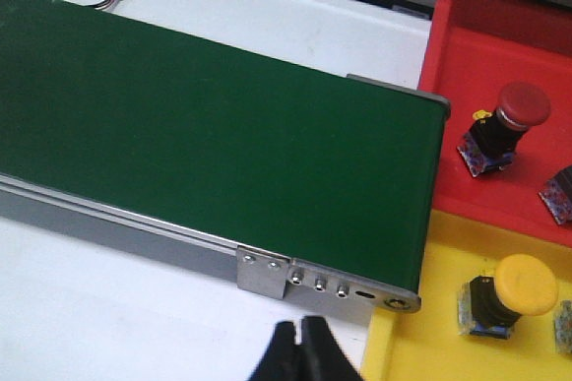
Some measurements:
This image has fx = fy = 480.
Question: What's the along-axis gap between the gripper tips and the red button @ [523, 102]?
Answer: 0.255 m.

Question: Can you confirm the yellow button @ [526, 285] lies to the right of the end effector? Reply YES or NO.
Answer: YES.

Question: How far must the jaws travel forward to reach the level of the yellow button @ [526, 285]?
Answer: 0.157 m.

Question: What would it take, sideways and vertically, for the arm to point at the red button @ [523, 102]?
Answer: Right 0.155 m and up 0.031 m.

